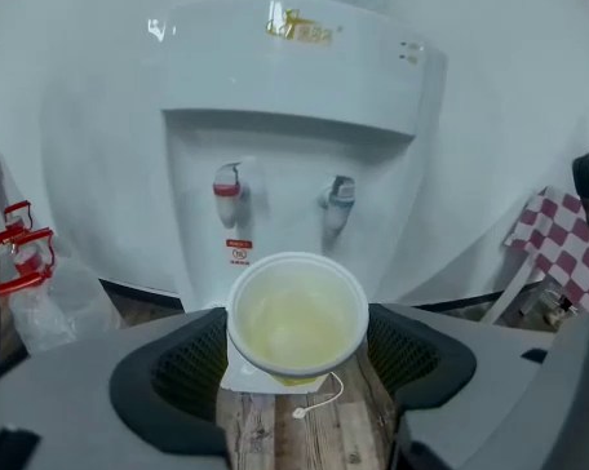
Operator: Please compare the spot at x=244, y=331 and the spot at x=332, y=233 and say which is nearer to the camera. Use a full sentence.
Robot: Between the spot at x=244, y=331 and the spot at x=332, y=233, the one more in the foreground is the spot at x=244, y=331.
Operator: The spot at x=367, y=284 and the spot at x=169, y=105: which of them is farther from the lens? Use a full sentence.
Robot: Of the spot at x=367, y=284 and the spot at x=169, y=105, the more remote from the camera is the spot at x=367, y=284.
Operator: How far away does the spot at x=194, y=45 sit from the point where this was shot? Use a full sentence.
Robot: Relative to the camera, the spot at x=194, y=45 sits at a depth of 10.4 cm.
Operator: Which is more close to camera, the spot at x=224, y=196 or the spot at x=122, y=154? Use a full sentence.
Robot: Of the spot at x=122, y=154 and the spot at x=224, y=196, the one nearer the lens is the spot at x=224, y=196.
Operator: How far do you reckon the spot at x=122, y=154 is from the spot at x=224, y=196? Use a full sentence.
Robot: Taking depth into account, the spot at x=122, y=154 and the spot at x=224, y=196 are 48.8 cm apart.
